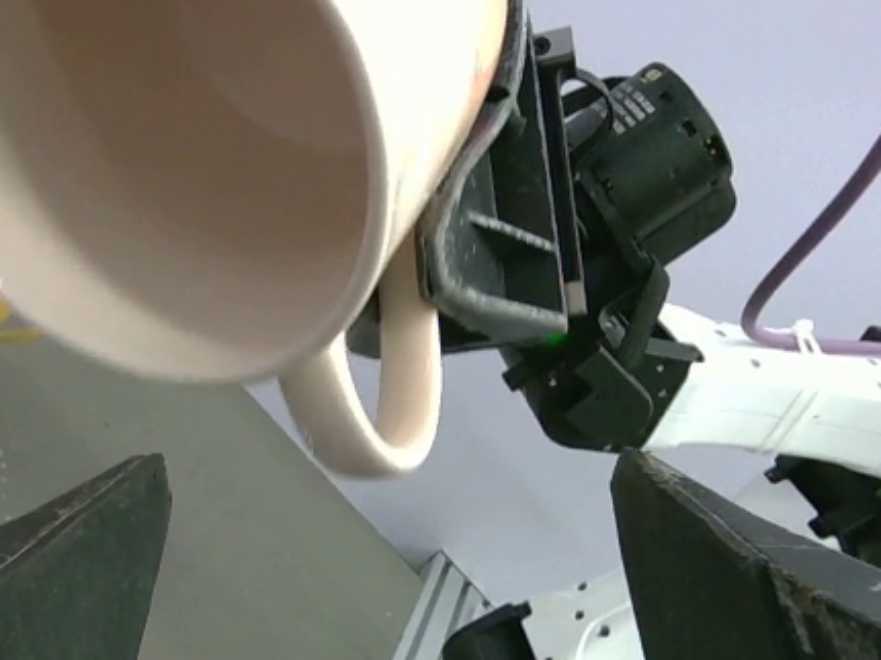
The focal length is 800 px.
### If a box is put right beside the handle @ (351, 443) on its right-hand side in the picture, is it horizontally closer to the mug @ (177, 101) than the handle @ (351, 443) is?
no

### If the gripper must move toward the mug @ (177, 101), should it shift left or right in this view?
left

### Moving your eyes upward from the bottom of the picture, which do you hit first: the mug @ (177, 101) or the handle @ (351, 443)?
the handle

